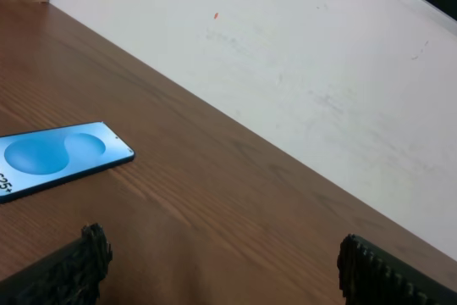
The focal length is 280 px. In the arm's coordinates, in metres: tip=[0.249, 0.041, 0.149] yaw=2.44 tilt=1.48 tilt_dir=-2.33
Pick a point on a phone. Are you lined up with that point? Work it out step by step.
Phone: at (17, 164)
Spot straight below the gripper: below the picture
Error right in the picture: about -0.139 m
Error up in the picture: about 0.152 m
Picture right, in the arm's axes = (cos(yaw), sin(yaw)) = (cos(2.44), sin(2.44)) = (-0.764, 0.645)
Picture up, in the arm's axes = (-sin(yaw), cos(yaw)) = (-0.645, -0.764)
Move = error right * picture right + error up * picture up = -0.139 * (-0.764, 0.645) + 0.152 * (-0.645, -0.764) = (0.008, -0.206) m
New position = tip + move = (0.249, 0.041) + (0.008, -0.206) = (0.257, -0.165) m
Length of the move = sqrt(0.008^2 + (-0.206)^2) = 0.206 m
Lined up (within 0.02 m)? 0.206 >= 0.02, so no
